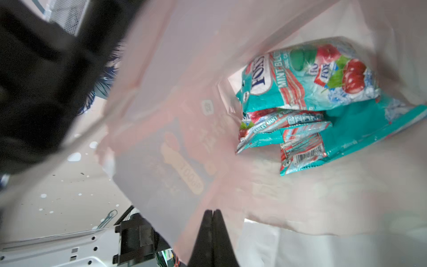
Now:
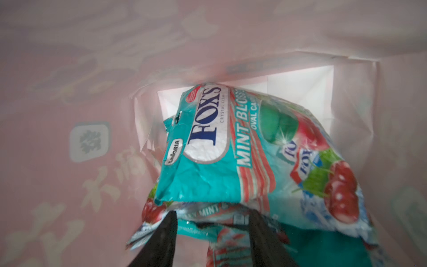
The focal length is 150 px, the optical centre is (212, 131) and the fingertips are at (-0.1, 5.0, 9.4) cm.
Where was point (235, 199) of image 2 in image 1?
[281, 103]
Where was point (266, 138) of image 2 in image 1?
[296, 69]
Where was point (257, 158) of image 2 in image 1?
[291, 81]
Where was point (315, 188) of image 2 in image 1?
[336, 84]
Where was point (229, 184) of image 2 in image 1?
[275, 97]
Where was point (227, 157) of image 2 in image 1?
[272, 86]
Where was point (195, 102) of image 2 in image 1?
[250, 71]
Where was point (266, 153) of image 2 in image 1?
[297, 77]
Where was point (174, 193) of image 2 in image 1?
[250, 108]
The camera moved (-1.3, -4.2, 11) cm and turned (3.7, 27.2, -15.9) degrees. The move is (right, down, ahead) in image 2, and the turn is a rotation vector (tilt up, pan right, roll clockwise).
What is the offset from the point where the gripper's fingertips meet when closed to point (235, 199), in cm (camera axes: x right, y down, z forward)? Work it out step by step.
Same point in image 1: (281, 103)
Lens distortion: small, but non-square pixels can throw off triangulation
Estimated depth ≈ 9.2 cm
Right of the camera ≈ 1.4 cm
Down from the camera ≈ 3.9 cm
From the fingertips = (right, down, depth) - fingertips = (1.4, 3.9, 9.2) - (-0.1, 5.0, 9.4) = (1.5, -1.1, -0.2) cm
Is that point where the fingertips would close? maybe
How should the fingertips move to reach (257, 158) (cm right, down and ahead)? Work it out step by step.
Same point in image 1: (291, 81)
Lens distortion: small, but non-square pixels can throw off triangulation
Estimated depth ≈ 10.3 cm
Right of the camera = (x - centre x) * depth / focal length = (257 - 212) * 10.3 / 150 = 3.1 cm
Down from the camera = (y - centre y) * depth / focal length = (158 - 131) * 10.3 / 150 = 1.9 cm
From the fingertips = (right, down, depth) - fingertips = (3.1, 1.9, 10.3) - (-0.1, 5.0, 9.4) = (3.2, -3.1, 0.9) cm
Is that point where the fingertips would close? no
